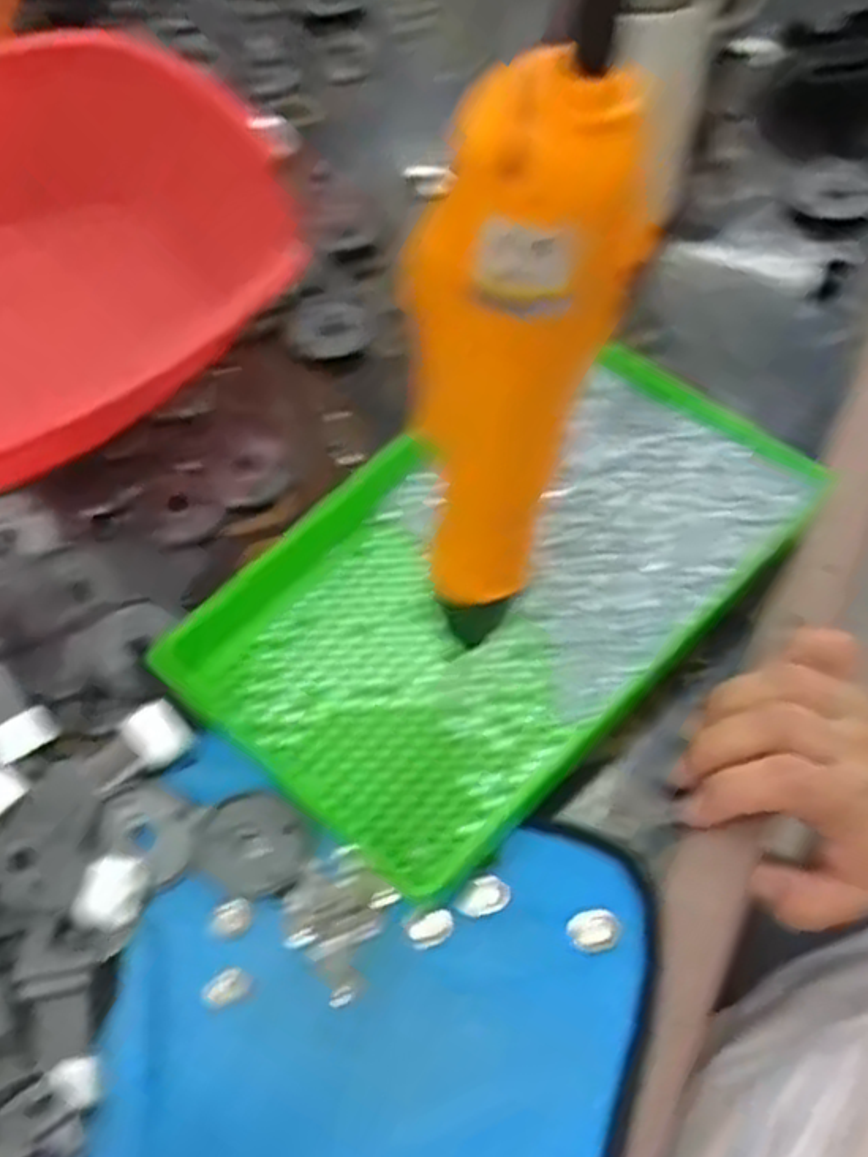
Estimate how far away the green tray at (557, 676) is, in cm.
45.3
